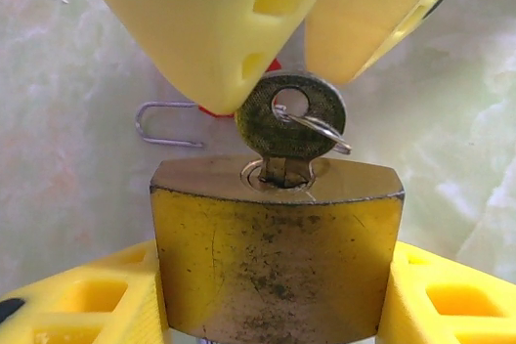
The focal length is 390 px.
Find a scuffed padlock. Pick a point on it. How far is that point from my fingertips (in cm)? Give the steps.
Where the fingertips would meet: at (273, 238), depth ≈ 9.5 cm
Scuffed padlock: at (278, 250), depth ≈ 6.6 cm
Ahead = object depth - fingertip depth = 6.6 - 9.5 = -2.9 cm
Right of the fingertips ≈ 0.0 cm
Down from the fingertips ≈ -0.7 cm
Distance = √(ahead² + right² + down²) = √((-2.9)² + 0.0² + (-0.7)²) = 3.0 cm
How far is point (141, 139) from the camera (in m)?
0.28
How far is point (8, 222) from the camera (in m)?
0.30
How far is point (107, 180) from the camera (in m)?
0.28
